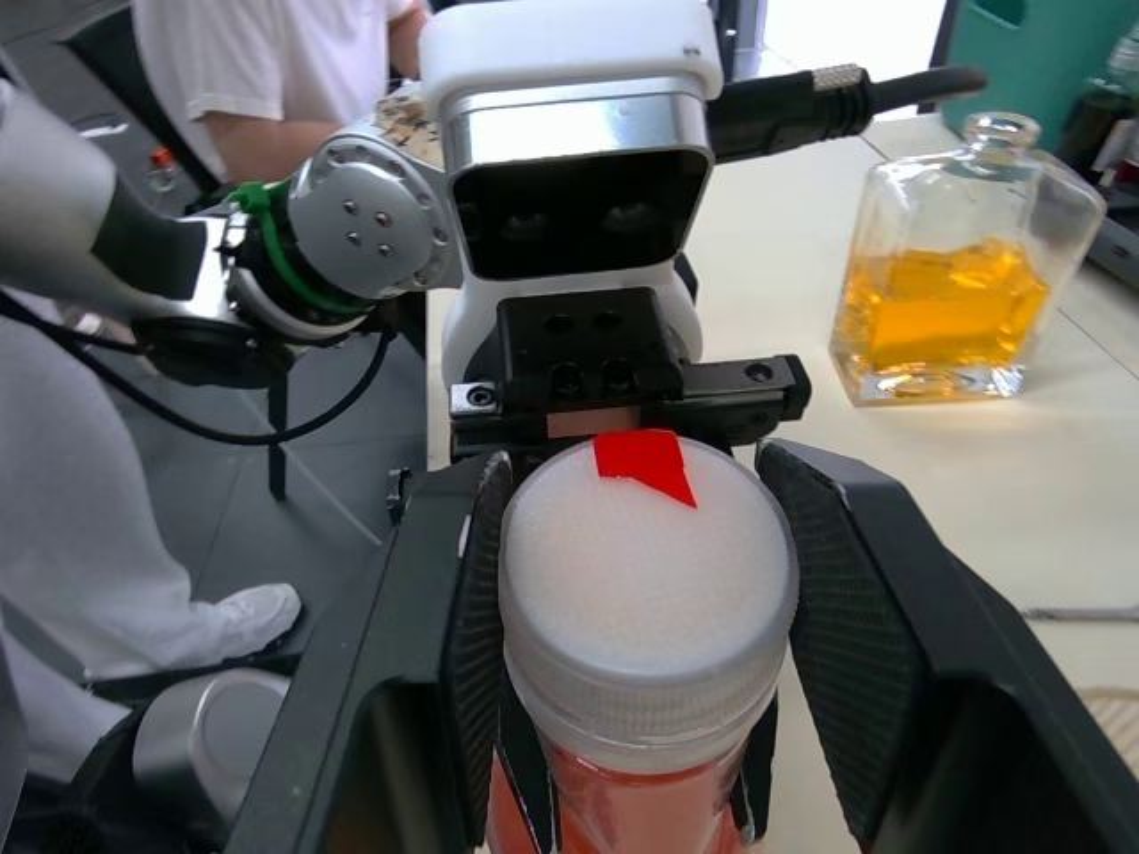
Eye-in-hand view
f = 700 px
What's the cap's width? Tell me briefly.

I'd put it at 3.4 cm.

Which of the person and the cap is at the front, depth-wise? Tell me briefly.

The closer one is the cap.

